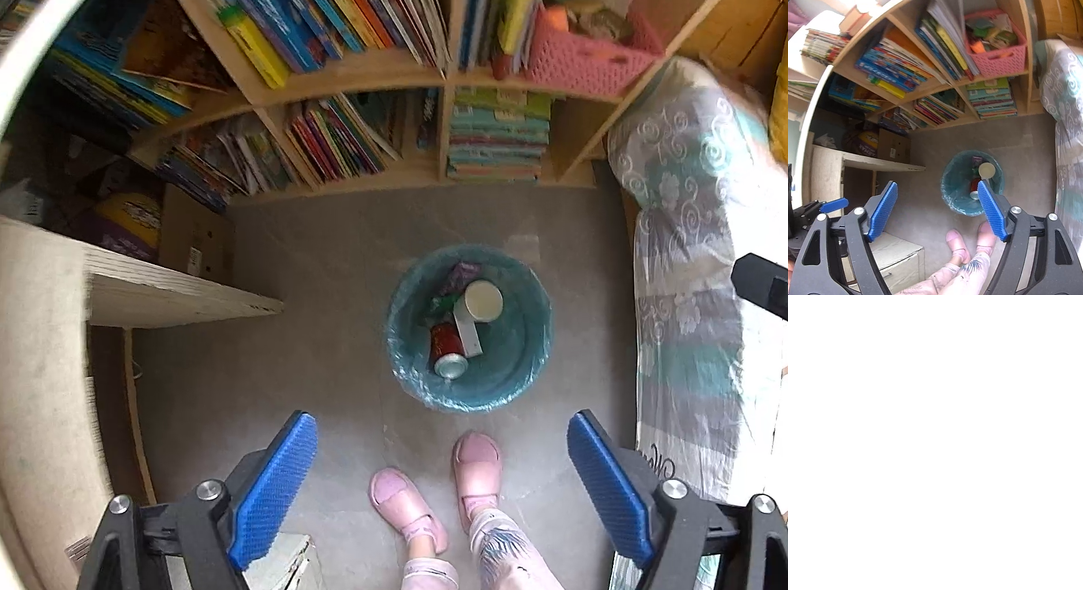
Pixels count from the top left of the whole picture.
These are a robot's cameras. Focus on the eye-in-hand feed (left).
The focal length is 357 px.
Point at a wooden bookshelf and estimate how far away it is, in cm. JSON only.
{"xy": [382, 83], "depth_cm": 41.7}
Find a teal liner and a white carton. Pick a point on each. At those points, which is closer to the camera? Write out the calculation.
Teal liner: at (512, 370), depth ≈ 58.1 cm
White carton: at (467, 331), depth ≈ 68.7 cm
Depths: 58.1 < 68.7
Closer: teal liner
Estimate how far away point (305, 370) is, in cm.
75.2
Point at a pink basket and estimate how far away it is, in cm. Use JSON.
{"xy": [586, 63], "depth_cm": 35.1}
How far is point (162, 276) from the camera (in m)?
0.325
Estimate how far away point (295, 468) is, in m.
0.095
